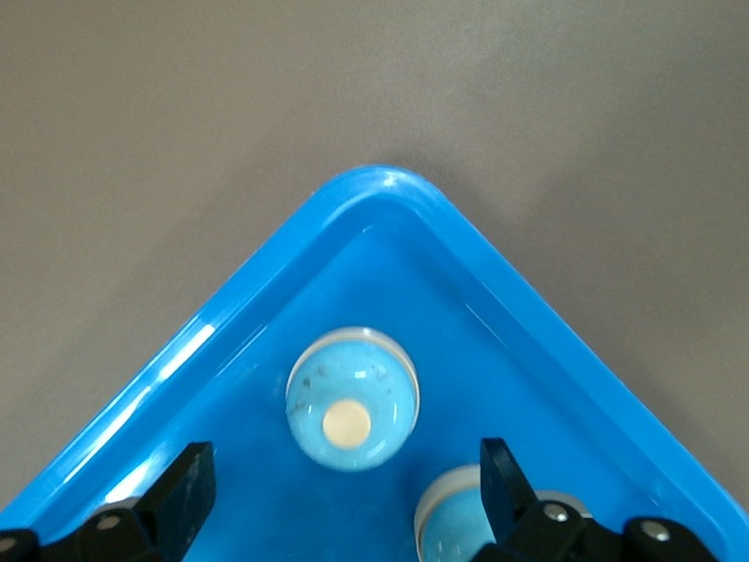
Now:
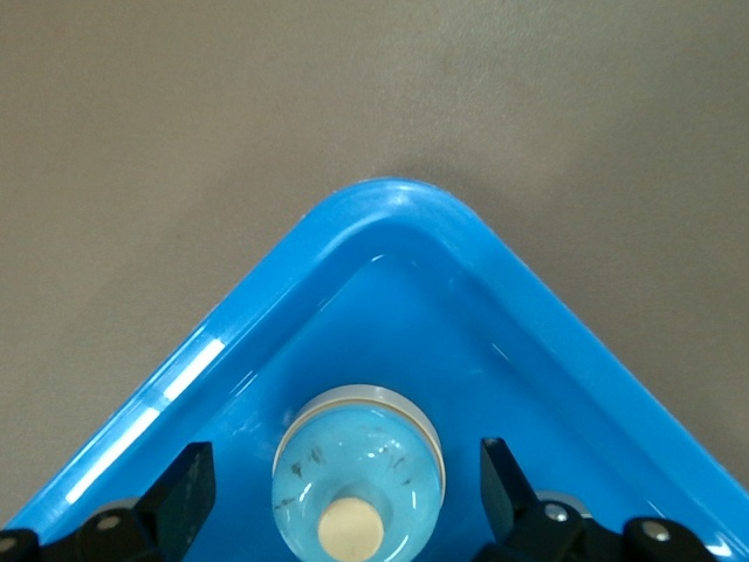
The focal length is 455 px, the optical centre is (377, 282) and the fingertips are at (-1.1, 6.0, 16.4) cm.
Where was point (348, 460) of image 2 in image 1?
[345, 376]
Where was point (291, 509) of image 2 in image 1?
[302, 413]
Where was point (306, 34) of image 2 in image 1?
[314, 53]
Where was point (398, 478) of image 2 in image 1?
[382, 389]
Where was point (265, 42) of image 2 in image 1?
[282, 58]
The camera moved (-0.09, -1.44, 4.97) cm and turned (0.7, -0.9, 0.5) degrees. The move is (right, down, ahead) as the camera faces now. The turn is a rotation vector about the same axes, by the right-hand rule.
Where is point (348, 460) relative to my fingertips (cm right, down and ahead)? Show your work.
In image 1: (345, 376)
Lens distortion: small
Corrected for the turn = (345, 376) rotated by (-0.7, 0.9, -0.5) degrees = (353, 382)
Parallax in y = 382 - 460 = -78 px
Pixels from centre = 382 - 282 = 100 px
Depth = (focal length * move down - pixels from centre * move ahead) / parallax = (455 * (-1.44) - 100 * 4.97) / (-78) = (-655.2 - 497) / (-78) = -1152.2 / (-78) = 14.8 cm
Right of the camera = (x - centre x) * depth / focal length = (348 - 377) * 14.8 / 455 = -0.9 cm
Down from the camera = (y - centre y) * depth / focal length = (460 - 282) * 14.8 / 455 = 5.8 cm
Offset = (right, down, depth) - fingertips = (-0.9, 5.8, 14.8) - (-1.1, 6.0, 16.4) = (0.2, -0.2, -1.6) cm
Between the fingers? yes
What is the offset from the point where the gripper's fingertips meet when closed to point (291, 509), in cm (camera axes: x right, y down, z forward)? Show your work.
In image 1: (302, 413)
Lens distortion: small
Corrected for the turn = (302, 413) rotated by (-0.7, 0.9, -0.5) degrees = (310, 419)
Parallax in y = 419 - 509 = -90 px
Pixels from centre = 419 - 282 = 137 px
Depth = (focal length * move down - pixels from centre * move ahead) / parallax = (455 * (-1.44) - 137 * 4.97) / (-90) = (-655.2 - 680.89) / (-90) = -1336.09 / (-90) = 14.8 cm
Right of the camera = (x - centre x) * depth / focal length = (291 - 377) * 14.8 / 455 = -2.8 cm
Down from the camera = (y - centre y) * depth / focal length = (509 - 282) * 14.8 / 455 = 7.4 cm
Offset = (right, down, depth) - fingertips = (-2.8, 7.4, 14.8) - (-1.1, 6.0, 16.4) = (-1.7, 1.4, -1.6) cm
Between the fingers? maybe
